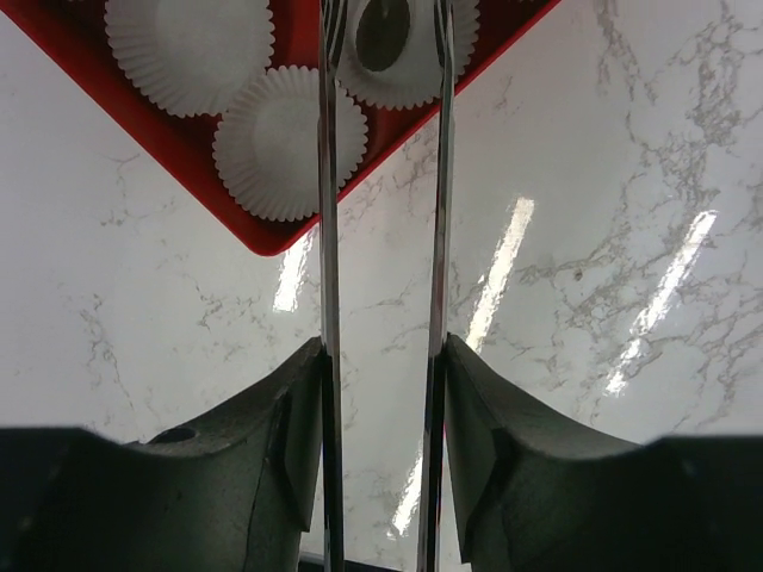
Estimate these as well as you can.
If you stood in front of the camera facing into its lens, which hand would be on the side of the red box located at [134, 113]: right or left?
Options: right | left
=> right
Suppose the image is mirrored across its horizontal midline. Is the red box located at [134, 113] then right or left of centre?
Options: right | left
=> left
